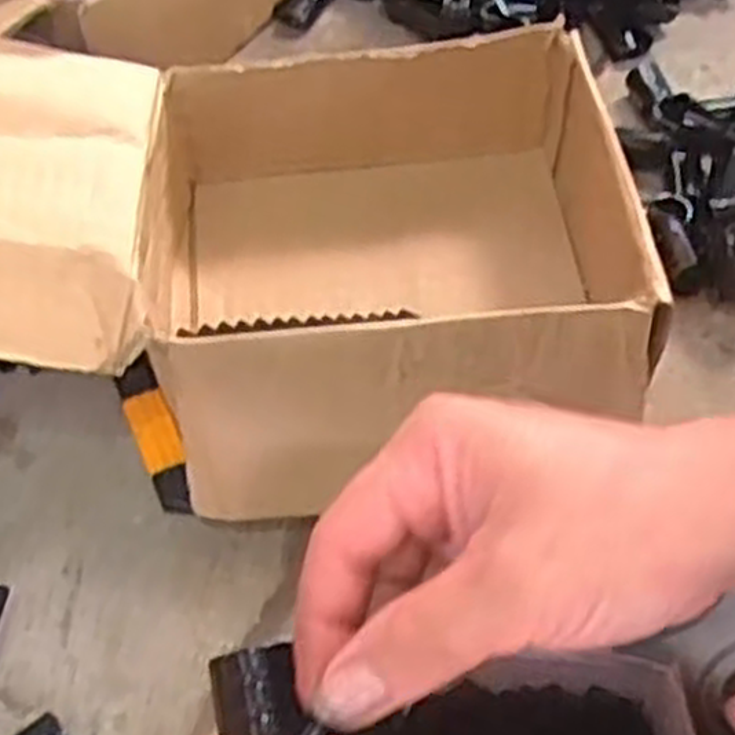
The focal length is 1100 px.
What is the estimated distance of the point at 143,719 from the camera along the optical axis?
2.255 feet

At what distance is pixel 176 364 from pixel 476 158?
14.77 inches

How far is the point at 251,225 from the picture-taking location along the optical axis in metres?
0.963

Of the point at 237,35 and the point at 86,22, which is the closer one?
the point at 86,22

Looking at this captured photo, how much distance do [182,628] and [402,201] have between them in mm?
423

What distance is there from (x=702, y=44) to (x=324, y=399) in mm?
585

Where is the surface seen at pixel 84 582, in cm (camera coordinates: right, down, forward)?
(-19.3, 14.7, 75.2)

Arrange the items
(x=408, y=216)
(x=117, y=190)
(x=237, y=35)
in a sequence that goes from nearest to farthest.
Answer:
(x=117, y=190)
(x=408, y=216)
(x=237, y=35)

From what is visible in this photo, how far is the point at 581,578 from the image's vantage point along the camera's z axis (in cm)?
29.3

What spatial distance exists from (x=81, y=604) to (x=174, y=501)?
0.092m

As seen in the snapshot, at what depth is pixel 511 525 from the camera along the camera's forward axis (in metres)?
0.297

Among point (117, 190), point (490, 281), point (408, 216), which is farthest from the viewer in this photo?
point (408, 216)

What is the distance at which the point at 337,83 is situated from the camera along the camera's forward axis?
34.29 inches

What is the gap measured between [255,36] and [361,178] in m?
0.252

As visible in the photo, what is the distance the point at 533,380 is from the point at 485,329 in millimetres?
48

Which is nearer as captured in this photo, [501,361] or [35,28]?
[501,361]

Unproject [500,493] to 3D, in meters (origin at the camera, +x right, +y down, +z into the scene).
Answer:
(0.037, 0.035, 0.305)

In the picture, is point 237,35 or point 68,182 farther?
point 237,35

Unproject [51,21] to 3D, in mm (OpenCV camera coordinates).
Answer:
(-270, -296, 928)

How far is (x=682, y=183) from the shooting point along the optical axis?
0.925m

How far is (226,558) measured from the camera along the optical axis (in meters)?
0.748

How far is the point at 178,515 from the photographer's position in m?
0.769

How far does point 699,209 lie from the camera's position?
0.865m
